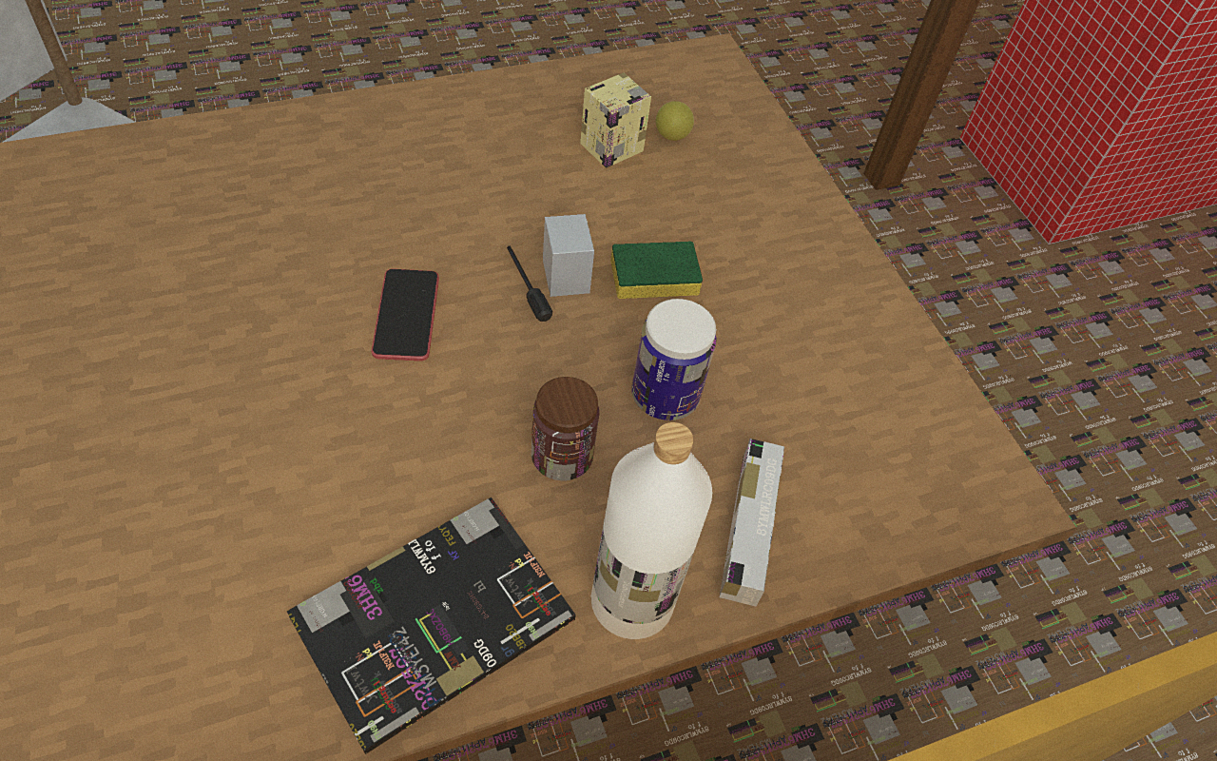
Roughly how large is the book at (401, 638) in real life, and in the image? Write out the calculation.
Actual span: about 23.7 cm
Endpoints: (325, 682), (538, 563)
Span in pixels = sqrt((538 - 325)^2 + (682 - 563)^2) = 244 px
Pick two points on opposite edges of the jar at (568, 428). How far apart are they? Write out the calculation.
Actual span: about 6.7 cm
Endpoints: (533, 427), (596, 430)
Span in pixels = sqrt((596 - 533)^2 + (430 - 427)^2) = 63 px
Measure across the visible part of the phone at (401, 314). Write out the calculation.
Actual span: about 6.8 cm
Endpoints: (378, 311), (433, 318)
Span in pixels = sqrt((433 - 378)^2 + (318 - 311)^2) = 55 px
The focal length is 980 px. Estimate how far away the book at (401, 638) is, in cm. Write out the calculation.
Distance from the camera = focal length * actual span / span in pixels = 980 * 23.7 / 244 = 95.2 cm
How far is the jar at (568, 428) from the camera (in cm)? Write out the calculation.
Distance from the camera = focal length * actual span / span in pixels = 980 * 6.7 / 63 = 104.2 cm
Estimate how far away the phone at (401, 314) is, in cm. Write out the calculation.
Distance from the camera = focal length * actual span / span in pixels = 980 * 6.8 / 55 = 121.2 cm
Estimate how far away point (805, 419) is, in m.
1.19
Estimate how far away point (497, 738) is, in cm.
182.7
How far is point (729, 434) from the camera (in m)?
1.16
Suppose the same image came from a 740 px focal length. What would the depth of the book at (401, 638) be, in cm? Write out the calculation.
Distance from the camera = focal length * actual span / span in pixels = 740 * 23.7 / 244 = 71.9 cm
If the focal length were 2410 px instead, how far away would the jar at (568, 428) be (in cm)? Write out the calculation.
Distance from the camera = focal length * actual span / span in pixels = 2410 * 6.7 / 63 = 256.3 cm
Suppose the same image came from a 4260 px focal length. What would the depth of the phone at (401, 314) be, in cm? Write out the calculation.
Distance from the camera = focal length * actual span / span in pixels = 4260 * 6.8 / 55 = 526.7 cm
